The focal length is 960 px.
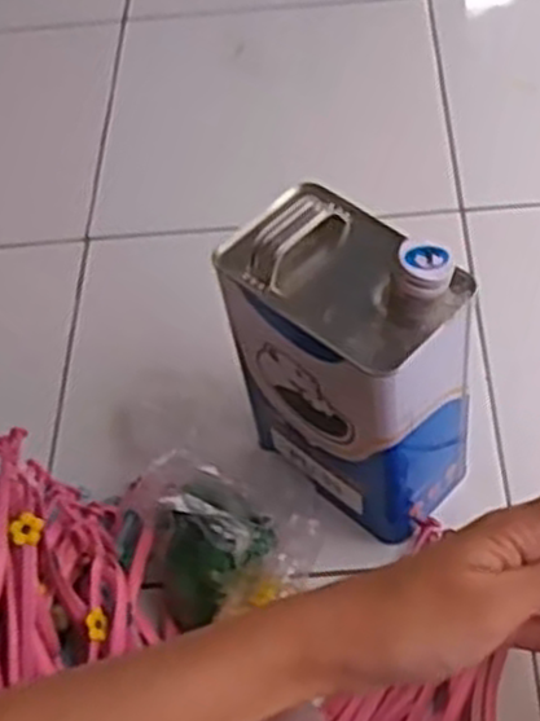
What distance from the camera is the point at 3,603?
0.687 m

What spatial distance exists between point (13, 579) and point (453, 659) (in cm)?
45.3

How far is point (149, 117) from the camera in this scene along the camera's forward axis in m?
1.170

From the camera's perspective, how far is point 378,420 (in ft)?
2.101

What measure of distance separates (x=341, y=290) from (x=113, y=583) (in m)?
0.277

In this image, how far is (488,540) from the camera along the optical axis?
1.071 ft

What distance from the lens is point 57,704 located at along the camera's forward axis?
299mm

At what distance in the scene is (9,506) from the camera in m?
0.711

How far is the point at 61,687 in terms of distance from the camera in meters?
0.304

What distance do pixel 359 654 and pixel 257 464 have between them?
1.603 ft

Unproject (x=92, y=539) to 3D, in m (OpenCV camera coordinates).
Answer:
(-0.135, 0.138, 0.758)

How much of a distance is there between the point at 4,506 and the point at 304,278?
271 mm

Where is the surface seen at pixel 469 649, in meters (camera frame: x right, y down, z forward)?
(0.066, 0.095, 0.313)

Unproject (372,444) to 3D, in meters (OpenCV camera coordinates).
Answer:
(0.073, 0.059, 0.674)

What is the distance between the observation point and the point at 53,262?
105.0 cm

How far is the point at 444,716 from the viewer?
2.202ft
